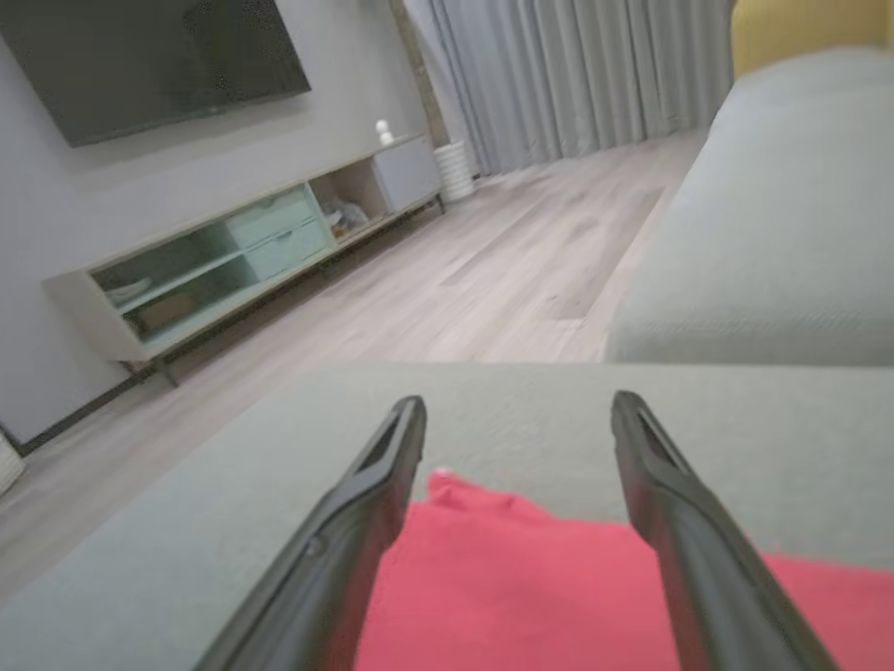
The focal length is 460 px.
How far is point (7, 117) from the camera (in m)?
1.483
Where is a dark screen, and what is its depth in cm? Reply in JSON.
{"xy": [147, 64], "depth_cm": 177.3}
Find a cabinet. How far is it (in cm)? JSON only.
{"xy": [239, 252], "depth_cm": 188.0}
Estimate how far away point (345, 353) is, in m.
1.522
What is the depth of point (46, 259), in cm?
159.6
